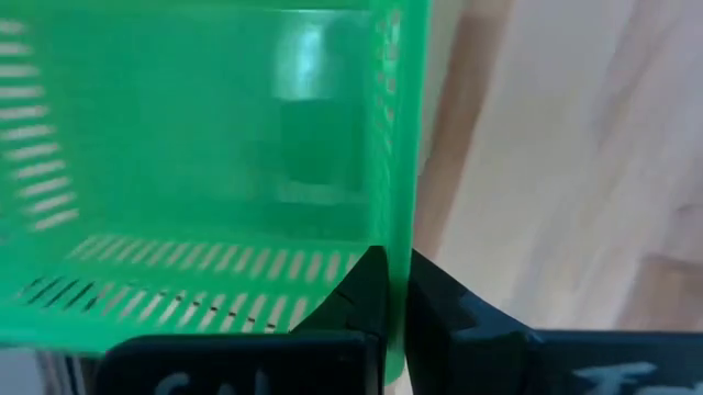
Give the range difference of the point at (x=130, y=230) relative to the point at (x=265, y=314). Answer in m. Use a full sentence.
Subtracting the depth of the point at (x=265, y=314) from that of the point at (x=130, y=230) gives 0.040 meters.
How far is the basket at (x=199, y=165) from where the picture was taken in m? Use a full sentence.
The camera is separated from the basket at (x=199, y=165) by 0.174 meters.
So how far away from us is the point at (x=298, y=274) in this picture in m? Use a full sentence.
The distance between the lens and the point at (x=298, y=274) is 0.166 meters.
